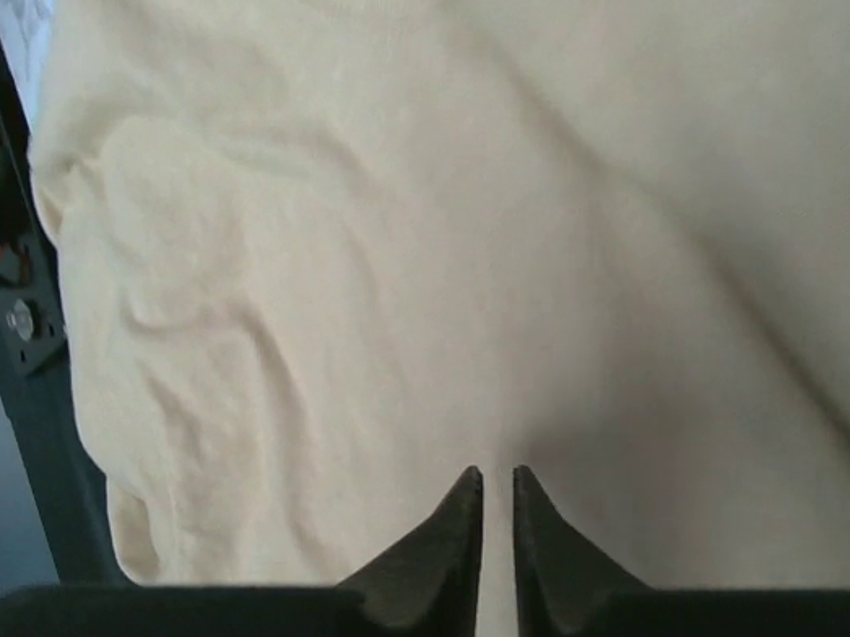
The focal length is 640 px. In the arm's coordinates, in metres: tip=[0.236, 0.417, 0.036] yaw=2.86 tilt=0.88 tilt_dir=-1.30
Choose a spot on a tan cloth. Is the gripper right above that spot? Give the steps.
Tan cloth: pixel (676, 255)
Spot straight below the gripper: (537, 461)
Offset right in the image ≈ 0.035 m
Offset up in the image ≈ 0.051 m
Image right, in the arm's axes = (cos(yaw), sin(yaw)) = (cos(2.86), sin(2.86)) = (-0.961, 0.278)
Image up, in the arm's axes = (-sin(yaw), cos(yaw)) = (-0.278, -0.961)
Move = offset right × image right + offset up × image up = 0.035 × (-0.961, 0.278) + 0.051 × (-0.278, -0.961) = (-0.048, -0.039) m
Goal = tip + move = (0.236, 0.417) + (-0.048, -0.039) = (0.188, 0.378) m
Distance to move = √((-0.048)² + (-0.039)²) = 0.062 m
Lined up (within 0.02 m)? 0.062 ≥ 0.02, so no
